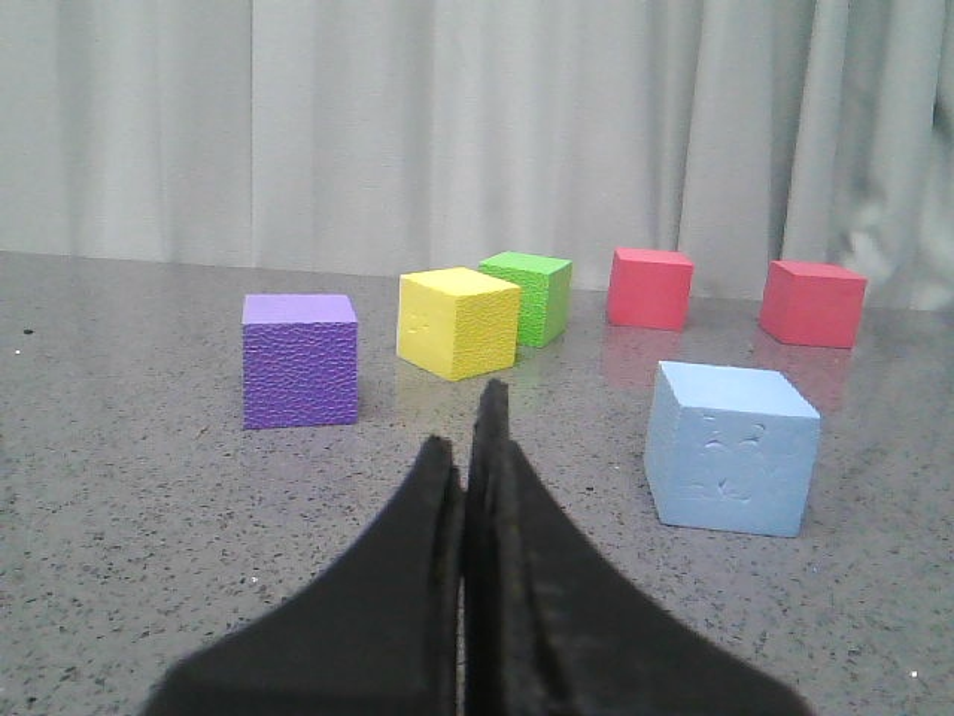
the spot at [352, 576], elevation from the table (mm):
129
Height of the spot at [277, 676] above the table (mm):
135
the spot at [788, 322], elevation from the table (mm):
18
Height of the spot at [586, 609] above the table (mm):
130
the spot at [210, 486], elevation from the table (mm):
0
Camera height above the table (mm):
177
